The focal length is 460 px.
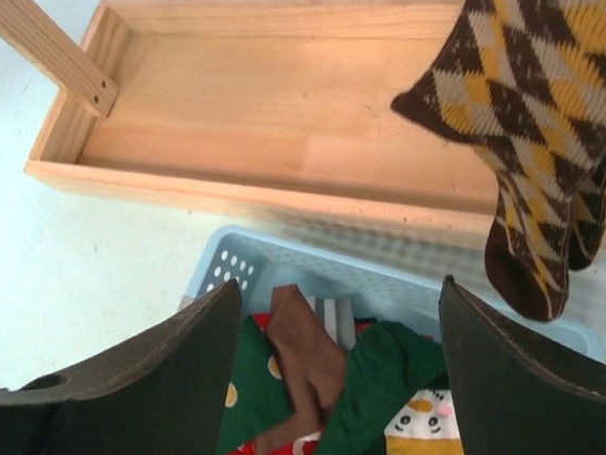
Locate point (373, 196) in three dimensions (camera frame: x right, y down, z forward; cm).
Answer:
(6.8, -2.9, 43.8)

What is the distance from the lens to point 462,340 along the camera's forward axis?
0.117 metres

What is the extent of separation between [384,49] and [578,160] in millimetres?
393

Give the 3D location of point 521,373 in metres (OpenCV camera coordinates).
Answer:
(0.039, 0.026, 0.078)

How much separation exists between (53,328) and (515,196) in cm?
48.4

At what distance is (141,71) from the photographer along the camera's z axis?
59.0 centimetres

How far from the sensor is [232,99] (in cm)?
53.2

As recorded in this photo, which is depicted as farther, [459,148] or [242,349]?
[459,148]

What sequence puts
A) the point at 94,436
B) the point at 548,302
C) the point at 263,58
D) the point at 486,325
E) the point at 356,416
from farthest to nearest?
the point at 263,58 > the point at 356,416 > the point at 548,302 > the point at 486,325 > the point at 94,436

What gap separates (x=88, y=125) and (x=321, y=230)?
325mm

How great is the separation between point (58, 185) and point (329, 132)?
311 mm

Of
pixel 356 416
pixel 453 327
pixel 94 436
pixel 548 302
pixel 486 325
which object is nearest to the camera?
pixel 94 436

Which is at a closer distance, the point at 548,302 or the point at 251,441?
the point at 548,302

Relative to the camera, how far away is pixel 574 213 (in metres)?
0.203

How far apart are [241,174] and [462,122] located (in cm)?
33.5

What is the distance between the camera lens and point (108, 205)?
0.541 meters

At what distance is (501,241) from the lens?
0.263 metres

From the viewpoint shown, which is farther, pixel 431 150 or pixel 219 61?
pixel 219 61

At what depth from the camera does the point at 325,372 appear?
352mm

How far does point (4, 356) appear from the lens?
51.5cm

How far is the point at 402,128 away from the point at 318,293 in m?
0.182

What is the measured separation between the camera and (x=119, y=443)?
0.230 ft

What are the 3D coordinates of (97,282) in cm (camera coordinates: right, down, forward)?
(-21.7, 5.9, 50.9)
